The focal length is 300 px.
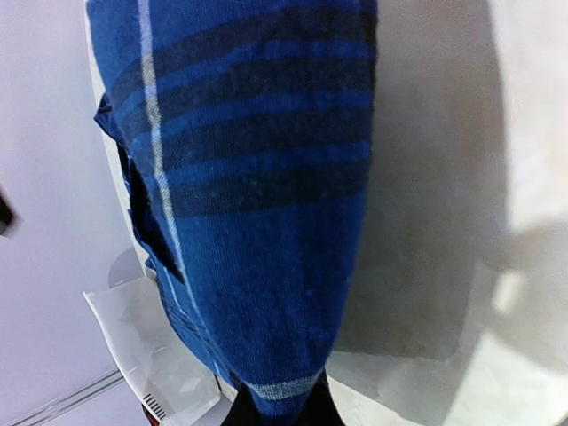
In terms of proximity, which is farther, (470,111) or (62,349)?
(62,349)

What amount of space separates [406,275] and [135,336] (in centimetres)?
43.7

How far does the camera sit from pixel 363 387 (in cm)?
20.1

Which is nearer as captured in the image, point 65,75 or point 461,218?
point 461,218

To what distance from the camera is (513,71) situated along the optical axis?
76 mm

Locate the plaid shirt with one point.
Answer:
[257, 177]

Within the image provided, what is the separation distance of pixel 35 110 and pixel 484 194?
66.1 cm

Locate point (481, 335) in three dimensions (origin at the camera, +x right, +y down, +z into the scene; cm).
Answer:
(9.8, 6.2, 11.7)

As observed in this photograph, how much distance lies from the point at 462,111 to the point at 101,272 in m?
0.72

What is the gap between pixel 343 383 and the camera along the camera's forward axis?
8.58 inches

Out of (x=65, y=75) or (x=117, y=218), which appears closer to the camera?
(x=65, y=75)

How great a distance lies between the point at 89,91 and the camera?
0.49 m

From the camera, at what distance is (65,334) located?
1.794 ft

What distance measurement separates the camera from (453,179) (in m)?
0.11

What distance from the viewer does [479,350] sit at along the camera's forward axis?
12.0cm

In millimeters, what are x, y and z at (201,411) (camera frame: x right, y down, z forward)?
(-166, 422, 516)

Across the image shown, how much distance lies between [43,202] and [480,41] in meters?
0.68

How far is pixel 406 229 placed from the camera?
133 millimetres
